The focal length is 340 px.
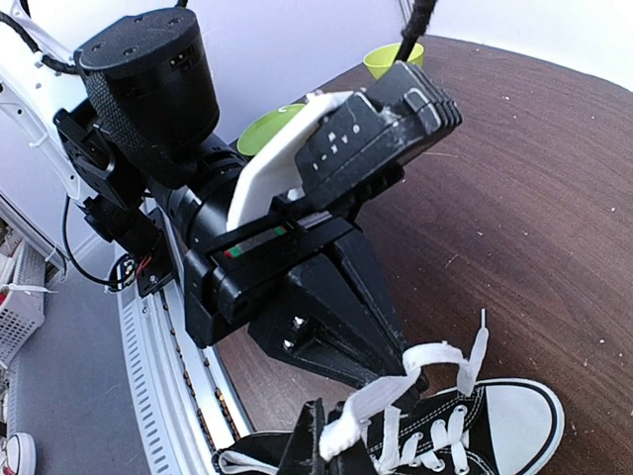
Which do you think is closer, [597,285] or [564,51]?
[597,285]

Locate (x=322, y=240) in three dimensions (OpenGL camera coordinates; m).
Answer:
(0.001, -0.002, -0.141)

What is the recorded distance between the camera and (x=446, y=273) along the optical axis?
11.76 inches

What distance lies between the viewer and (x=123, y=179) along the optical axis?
0.188m

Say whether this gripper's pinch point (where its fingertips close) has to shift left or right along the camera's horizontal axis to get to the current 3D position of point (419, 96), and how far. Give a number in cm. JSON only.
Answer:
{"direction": "right", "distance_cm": 2.4}

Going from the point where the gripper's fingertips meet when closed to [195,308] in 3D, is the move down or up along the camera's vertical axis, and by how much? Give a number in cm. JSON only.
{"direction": "up", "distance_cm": 2.4}

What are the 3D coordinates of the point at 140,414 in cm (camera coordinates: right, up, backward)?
(-20.4, -20.2, -30.4)

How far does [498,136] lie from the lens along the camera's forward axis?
0.388 meters

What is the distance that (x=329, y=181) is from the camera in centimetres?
10.1

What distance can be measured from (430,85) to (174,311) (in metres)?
0.401

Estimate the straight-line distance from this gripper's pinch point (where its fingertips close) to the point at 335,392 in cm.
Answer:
19.0

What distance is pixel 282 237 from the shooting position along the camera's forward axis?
0.136m

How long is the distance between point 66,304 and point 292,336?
590 millimetres

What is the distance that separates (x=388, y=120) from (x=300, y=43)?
690 millimetres

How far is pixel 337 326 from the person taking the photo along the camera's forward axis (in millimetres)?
129

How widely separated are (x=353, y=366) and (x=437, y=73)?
0.568 metres

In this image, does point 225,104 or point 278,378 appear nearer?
point 278,378

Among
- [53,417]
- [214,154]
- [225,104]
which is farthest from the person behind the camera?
[225,104]

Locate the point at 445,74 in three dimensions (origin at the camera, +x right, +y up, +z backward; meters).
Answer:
(0.225, 0.291, -0.534)

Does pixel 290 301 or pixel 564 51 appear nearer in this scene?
pixel 290 301

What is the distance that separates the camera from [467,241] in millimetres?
312

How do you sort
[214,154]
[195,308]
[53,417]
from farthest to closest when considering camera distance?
[53,417], [214,154], [195,308]

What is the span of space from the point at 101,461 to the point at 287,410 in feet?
0.841

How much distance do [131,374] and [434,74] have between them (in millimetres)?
671

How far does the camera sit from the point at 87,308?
463 millimetres

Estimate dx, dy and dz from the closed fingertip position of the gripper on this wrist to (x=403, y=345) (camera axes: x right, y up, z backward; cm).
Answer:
(3.3, 0.7, -4.3)

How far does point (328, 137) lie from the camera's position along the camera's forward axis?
0.095m
